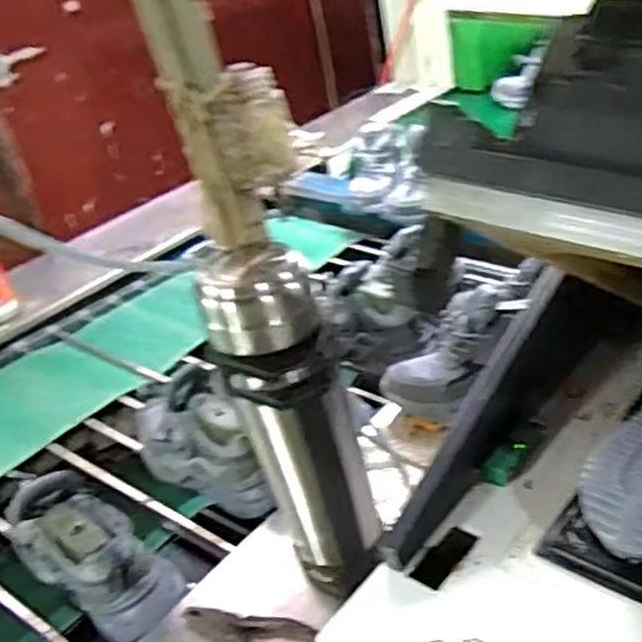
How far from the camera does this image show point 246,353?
635 millimetres

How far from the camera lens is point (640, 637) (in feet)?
1.589

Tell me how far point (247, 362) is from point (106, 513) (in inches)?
17.93

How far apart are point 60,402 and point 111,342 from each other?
16.6 cm

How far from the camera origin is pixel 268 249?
62.7cm

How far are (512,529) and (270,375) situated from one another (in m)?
0.272

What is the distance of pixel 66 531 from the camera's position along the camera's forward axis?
80.3 centimetres

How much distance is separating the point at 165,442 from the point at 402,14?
174.9 cm

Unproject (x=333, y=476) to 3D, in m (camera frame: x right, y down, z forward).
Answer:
(0.013, 0.159, 0.673)

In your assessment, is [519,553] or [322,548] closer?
[519,553]

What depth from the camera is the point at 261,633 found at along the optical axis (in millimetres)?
734

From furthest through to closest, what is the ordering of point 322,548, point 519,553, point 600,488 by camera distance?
point 322,548 > point 519,553 > point 600,488

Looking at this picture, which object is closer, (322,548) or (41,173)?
(322,548)

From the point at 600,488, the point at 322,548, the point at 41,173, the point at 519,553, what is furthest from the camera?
the point at 41,173

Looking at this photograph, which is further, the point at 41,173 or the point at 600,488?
the point at 41,173

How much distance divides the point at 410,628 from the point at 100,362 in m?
1.082

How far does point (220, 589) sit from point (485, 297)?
1.713ft

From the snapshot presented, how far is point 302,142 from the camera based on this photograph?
215.5cm

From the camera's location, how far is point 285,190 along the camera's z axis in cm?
176.1

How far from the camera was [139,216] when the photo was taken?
1.650m

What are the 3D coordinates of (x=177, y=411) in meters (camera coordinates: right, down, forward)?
(-0.188, 0.135, 0.989)

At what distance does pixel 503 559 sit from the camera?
0.586 metres

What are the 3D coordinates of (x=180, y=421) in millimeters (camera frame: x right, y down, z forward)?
(-185, 149, 991)
